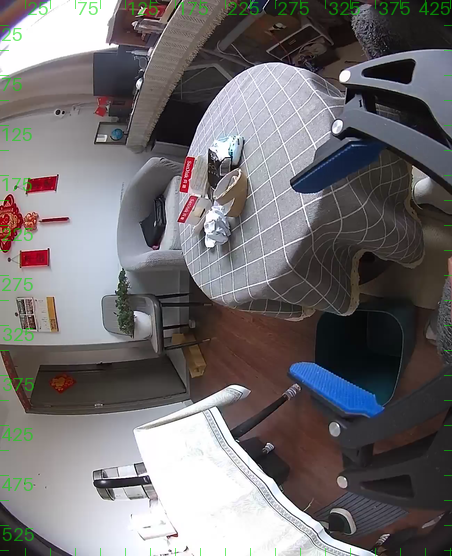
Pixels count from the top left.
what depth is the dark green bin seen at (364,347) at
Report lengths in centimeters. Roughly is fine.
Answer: The distance from the camera to the dark green bin seen at (364,347) is 58 cm.
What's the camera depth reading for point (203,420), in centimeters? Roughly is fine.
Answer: From the viewpoint of this photo, point (203,420) is 56 cm away.
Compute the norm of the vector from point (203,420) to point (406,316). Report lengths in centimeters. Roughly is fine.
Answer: Between point (203,420) and point (406,316), the distance is 63 cm.
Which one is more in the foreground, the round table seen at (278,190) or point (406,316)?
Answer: Of point (406,316) and the round table seen at (278,190), the one nearer the lens is the round table seen at (278,190).
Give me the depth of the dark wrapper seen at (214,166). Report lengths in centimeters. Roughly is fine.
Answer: The camera sees the dark wrapper seen at (214,166) at a depth of 33 cm.
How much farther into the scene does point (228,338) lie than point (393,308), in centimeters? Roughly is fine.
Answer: The depth of point (228,338) exceeds that of point (393,308) by 106 cm.
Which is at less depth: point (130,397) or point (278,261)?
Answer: Looking at point (130,397) and point (278,261), the camera sits closer to point (278,261).
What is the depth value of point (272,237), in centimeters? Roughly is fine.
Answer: The camera is separated from point (272,237) by 26 cm.
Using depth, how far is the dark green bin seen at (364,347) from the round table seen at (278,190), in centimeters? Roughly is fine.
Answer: The dark green bin seen at (364,347) and the round table seen at (278,190) are 62 cm apart.
